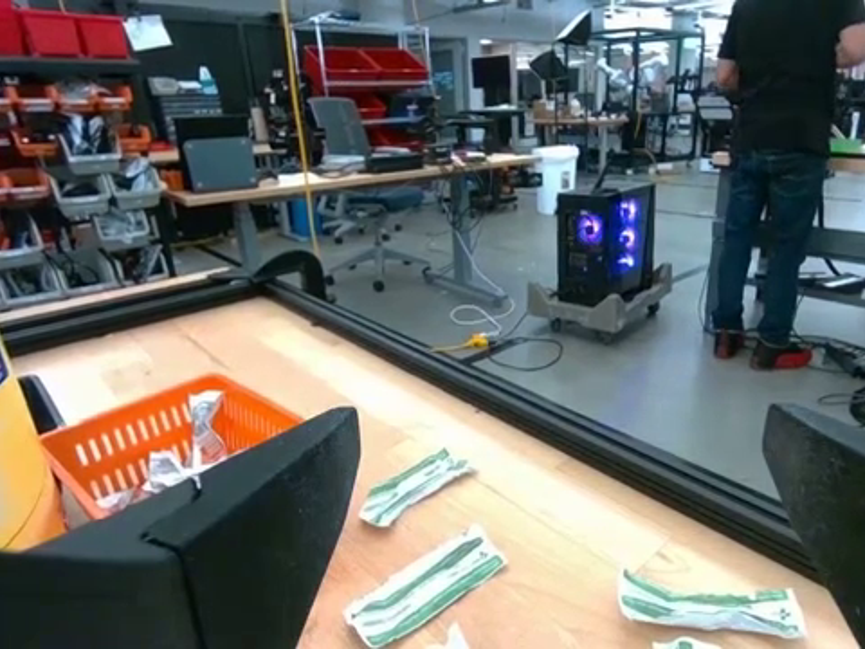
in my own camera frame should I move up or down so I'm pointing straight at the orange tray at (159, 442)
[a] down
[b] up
a
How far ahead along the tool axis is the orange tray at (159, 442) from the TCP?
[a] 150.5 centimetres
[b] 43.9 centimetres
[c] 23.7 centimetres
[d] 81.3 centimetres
c
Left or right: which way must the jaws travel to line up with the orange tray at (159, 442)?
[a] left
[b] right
a
